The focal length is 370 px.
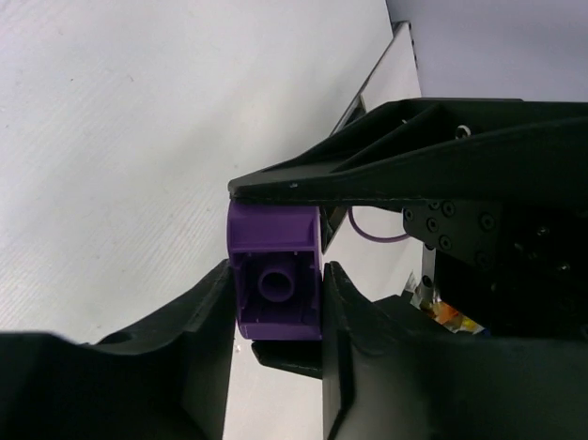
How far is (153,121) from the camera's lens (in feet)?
0.965

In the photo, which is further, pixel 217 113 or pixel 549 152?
pixel 217 113

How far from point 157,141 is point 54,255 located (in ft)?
0.381

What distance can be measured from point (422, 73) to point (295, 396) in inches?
23.74

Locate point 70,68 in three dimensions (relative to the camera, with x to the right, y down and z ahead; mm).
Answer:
(-148, -101, 241)

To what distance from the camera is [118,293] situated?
299 mm

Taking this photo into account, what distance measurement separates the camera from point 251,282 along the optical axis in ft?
0.448

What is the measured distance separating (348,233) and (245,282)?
0.471 metres

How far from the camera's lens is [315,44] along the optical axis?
43.5cm

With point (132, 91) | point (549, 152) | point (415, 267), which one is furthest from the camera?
point (415, 267)

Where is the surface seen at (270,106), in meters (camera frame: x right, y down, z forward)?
(-0.025, -0.122, 0.398)

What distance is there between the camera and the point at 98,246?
27.8cm

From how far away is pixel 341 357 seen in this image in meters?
0.073

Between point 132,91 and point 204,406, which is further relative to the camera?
point 132,91

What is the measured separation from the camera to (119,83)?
268 millimetres

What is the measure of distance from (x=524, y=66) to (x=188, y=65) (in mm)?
535

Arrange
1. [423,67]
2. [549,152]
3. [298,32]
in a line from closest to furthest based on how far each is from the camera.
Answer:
[549,152], [298,32], [423,67]

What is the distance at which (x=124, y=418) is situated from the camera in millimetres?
55

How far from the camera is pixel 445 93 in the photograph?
0.687 m

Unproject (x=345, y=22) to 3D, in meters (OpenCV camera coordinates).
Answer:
(0.066, -0.254, 0.475)

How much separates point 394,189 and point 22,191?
24.1 centimetres

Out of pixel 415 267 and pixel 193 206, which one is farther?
pixel 415 267

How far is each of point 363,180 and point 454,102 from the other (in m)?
0.050
